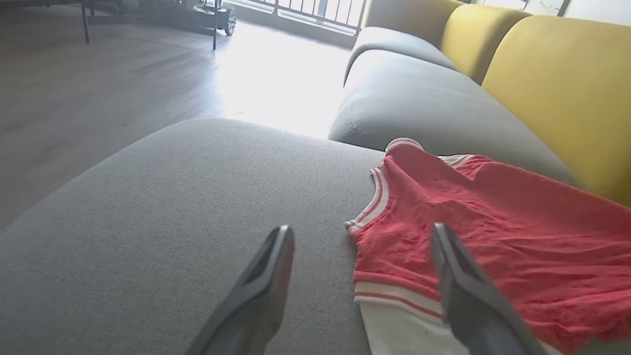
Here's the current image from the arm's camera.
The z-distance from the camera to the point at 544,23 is 113.2 cm.
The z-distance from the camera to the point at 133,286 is 24.1 cm.
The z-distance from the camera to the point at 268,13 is 320.1 cm.
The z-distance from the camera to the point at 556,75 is 92.8 cm.
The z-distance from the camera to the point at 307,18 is 330.0 cm.
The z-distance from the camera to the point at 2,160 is 97.1 cm.
